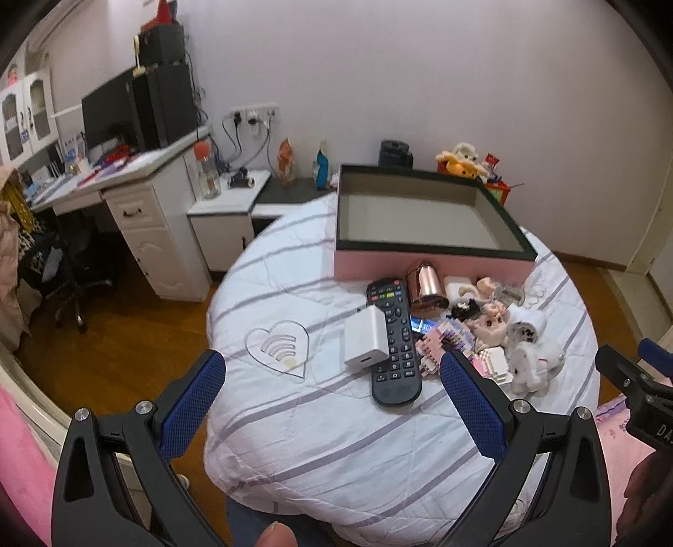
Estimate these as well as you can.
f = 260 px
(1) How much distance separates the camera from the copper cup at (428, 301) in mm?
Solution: 262 millimetres
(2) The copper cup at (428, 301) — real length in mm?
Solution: 59 millimetres
